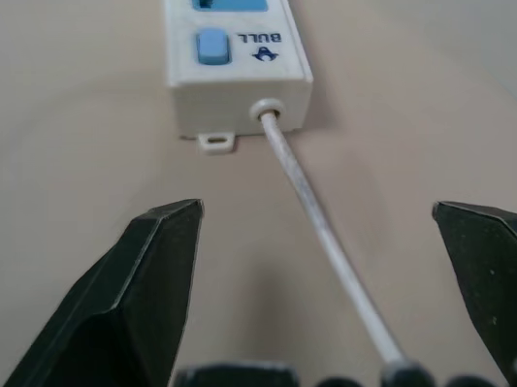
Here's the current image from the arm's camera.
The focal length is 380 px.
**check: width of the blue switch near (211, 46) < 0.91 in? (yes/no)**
yes

